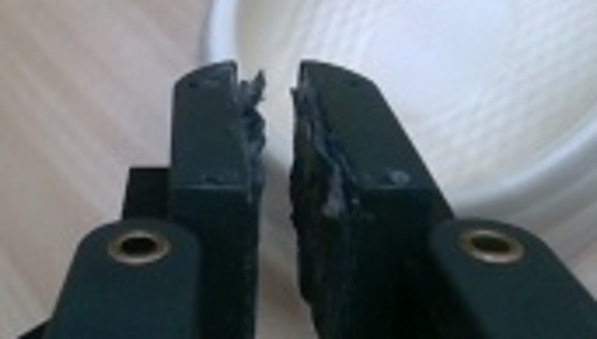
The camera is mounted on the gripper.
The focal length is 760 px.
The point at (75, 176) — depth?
The point at (75, 176) lies at roughly 0.175m from the camera.

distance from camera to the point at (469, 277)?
The depth of the point at (469, 277) is 0.069m.

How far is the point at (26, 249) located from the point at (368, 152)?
Going straight from the point at (26, 249) to the point at (368, 152) covers 0.112m.

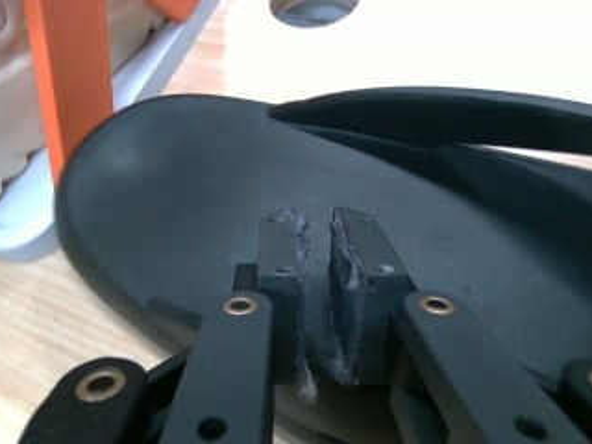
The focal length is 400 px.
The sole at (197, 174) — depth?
The sole at (197, 174) lies at roughly 0.121m from the camera.

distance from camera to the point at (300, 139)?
The depth of the point at (300, 139) is 0.132m.

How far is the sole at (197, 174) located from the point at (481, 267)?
Going straight from the sole at (197, 174) to the point at (481, 267) covers 0.083m.

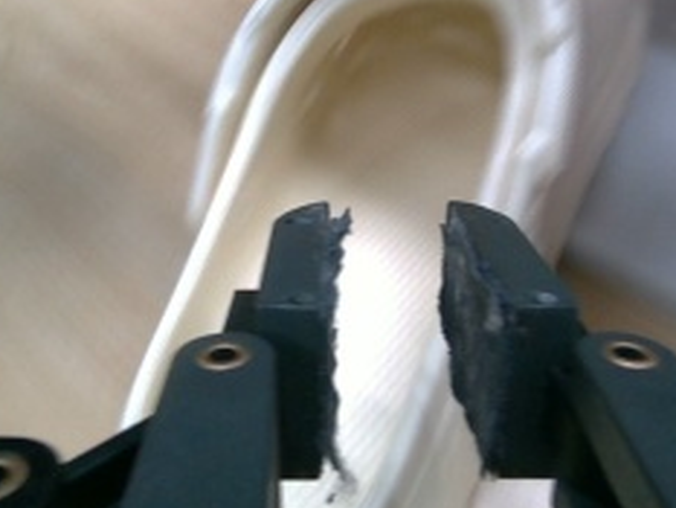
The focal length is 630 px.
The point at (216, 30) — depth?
The point at (216, 30) lies at roughly 0.327m from the camera.

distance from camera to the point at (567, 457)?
The depth of the point at (567, 457) is 0.076m.

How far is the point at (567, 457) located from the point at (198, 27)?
Going straight from the point at (567, 457) to the point at (198, 27) covers 0.311m.

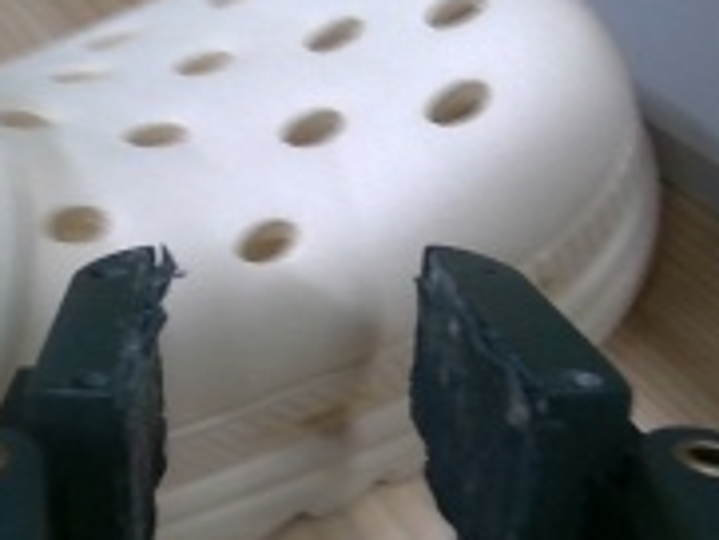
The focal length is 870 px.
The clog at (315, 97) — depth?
The clog at (315, 97) lies at roughly 0.135m from the camera.

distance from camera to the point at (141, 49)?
The depth of the point at (141, 49) is 0.147m.

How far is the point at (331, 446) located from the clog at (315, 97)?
Going straight from the point at (331, 446) to the clog at (315, 97) covers 0.058m.

